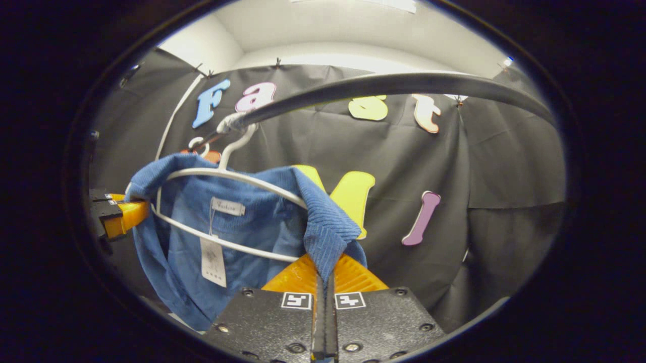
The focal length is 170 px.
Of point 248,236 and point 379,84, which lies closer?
point 379,84

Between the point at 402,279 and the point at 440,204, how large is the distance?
44.6 centimetres

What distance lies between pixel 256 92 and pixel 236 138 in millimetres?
305

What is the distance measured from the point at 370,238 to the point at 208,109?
107.1cm

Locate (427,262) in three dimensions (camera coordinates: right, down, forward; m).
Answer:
(0.511, 0.429, 0.594)

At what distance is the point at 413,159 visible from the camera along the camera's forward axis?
0.650m

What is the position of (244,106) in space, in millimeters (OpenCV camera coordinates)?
(-380, -430, 625)

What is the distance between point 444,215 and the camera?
62.1 cm

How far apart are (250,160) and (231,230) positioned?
0.491 m

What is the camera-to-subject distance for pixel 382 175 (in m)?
0.633

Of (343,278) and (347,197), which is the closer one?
(343,278)

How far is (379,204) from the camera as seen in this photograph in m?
0.615

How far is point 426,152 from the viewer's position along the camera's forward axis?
656mm

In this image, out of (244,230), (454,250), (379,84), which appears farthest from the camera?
(454,250)

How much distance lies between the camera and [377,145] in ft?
2.150

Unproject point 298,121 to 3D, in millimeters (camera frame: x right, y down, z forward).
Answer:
(-109, -314, 642)

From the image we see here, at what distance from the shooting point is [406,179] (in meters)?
0.636

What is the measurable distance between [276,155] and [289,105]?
522mm

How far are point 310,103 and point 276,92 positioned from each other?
2.399 feet

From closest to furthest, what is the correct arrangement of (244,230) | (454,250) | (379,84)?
(379,84) < (244,230) < (454,250)

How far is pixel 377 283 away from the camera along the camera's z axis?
8.5 centimetres

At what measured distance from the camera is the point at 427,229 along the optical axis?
61.2 centimetres

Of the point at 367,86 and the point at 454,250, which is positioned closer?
the point at 367,86
